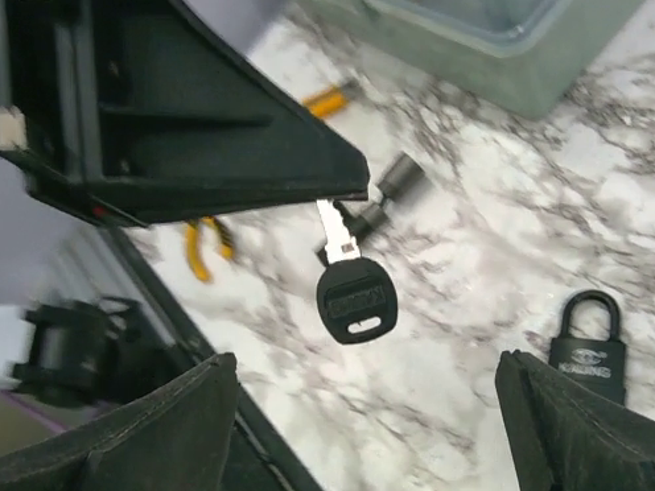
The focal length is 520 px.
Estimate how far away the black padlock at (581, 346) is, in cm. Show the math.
True size ≈ 5.0 cm
Endpoints: (550, 346), (625, 348)
Size in the image = √((625 − 550)² + (348 − 346)²) = 75 px
Depth = focal length × true size ÷ size in the image = 520 × 5.0 ÷ 75 = 34.7 cm
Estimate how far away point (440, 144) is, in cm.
49.5
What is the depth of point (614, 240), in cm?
39.8
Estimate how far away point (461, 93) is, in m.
0.504
